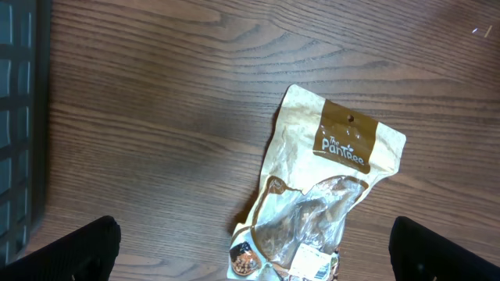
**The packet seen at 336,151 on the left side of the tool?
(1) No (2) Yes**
(1) No

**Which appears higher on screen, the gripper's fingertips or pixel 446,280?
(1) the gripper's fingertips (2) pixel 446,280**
(1) the gripper's fingertips

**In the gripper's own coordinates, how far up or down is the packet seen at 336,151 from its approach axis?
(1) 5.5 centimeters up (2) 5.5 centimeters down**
(2) 5.5 centimeters down

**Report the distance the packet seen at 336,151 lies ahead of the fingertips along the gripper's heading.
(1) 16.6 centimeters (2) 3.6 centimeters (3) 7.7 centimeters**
(1) 16.6 centimeters

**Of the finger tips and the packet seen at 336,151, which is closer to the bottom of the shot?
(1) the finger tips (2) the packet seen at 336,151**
(1) the finger tips

